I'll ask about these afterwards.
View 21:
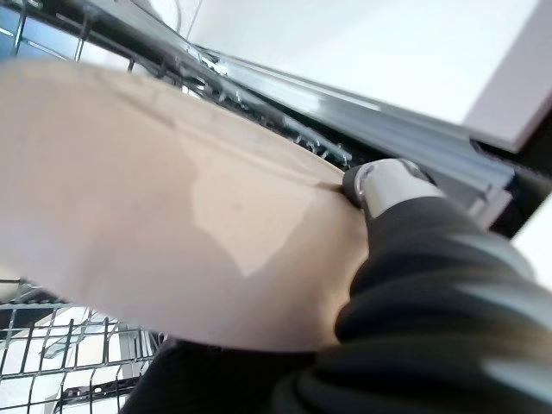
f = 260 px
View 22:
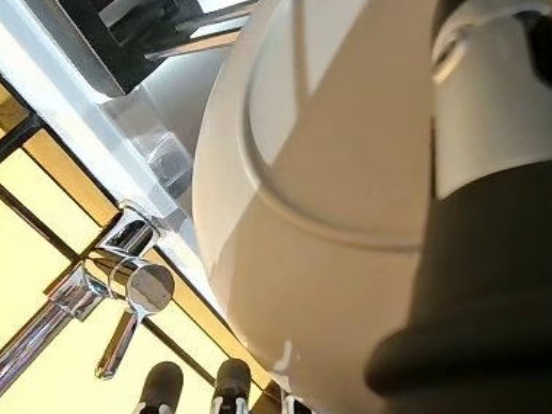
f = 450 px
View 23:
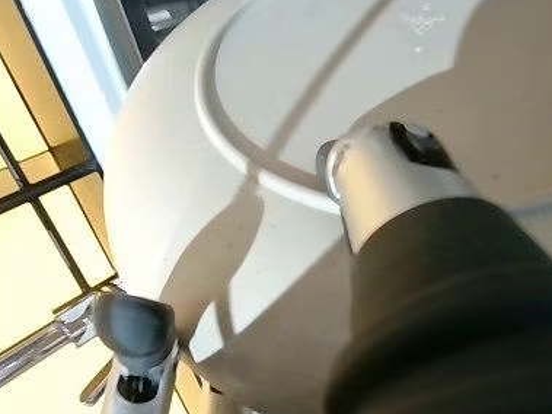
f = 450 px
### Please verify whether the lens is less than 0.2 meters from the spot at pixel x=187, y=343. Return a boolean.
true

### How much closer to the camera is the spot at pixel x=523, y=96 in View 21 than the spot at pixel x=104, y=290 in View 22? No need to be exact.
0.24 meters

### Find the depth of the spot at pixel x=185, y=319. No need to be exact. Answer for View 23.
about 0.11 meters

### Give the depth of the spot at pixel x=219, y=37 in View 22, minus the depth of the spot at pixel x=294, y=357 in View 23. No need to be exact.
0.21 meters

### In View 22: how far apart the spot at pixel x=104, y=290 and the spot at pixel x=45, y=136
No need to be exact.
about 0.14 meters

